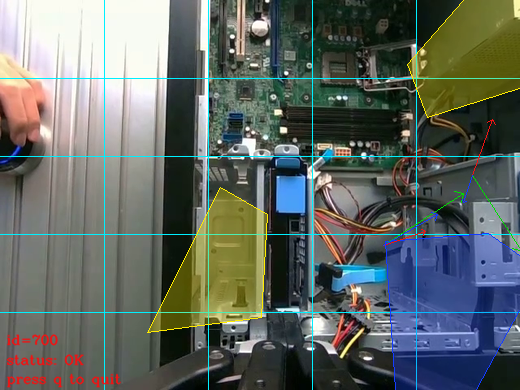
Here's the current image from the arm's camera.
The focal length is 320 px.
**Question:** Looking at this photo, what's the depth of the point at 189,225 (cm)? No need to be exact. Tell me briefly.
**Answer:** About 21cm from the camera.

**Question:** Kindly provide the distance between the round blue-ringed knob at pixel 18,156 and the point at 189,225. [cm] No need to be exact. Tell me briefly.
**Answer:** 27cm

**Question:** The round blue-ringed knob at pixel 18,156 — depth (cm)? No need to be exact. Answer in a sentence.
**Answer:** It's 35cm away.

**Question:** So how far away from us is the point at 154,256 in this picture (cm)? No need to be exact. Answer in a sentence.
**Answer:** It's roughly 37cm from the lens.

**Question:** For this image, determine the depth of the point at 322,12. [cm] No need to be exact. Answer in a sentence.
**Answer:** That's 38cm.

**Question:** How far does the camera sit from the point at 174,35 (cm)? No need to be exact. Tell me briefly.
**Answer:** Maybe 21cm.

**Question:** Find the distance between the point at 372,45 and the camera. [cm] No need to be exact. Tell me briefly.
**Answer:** Approximately 38cm.

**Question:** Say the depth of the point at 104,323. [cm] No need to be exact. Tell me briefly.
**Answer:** About 37cm.

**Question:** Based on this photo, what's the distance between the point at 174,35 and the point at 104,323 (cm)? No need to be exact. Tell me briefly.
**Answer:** Estimated: 32cm.

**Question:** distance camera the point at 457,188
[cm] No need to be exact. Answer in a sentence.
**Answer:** I'd estimate 30cm.

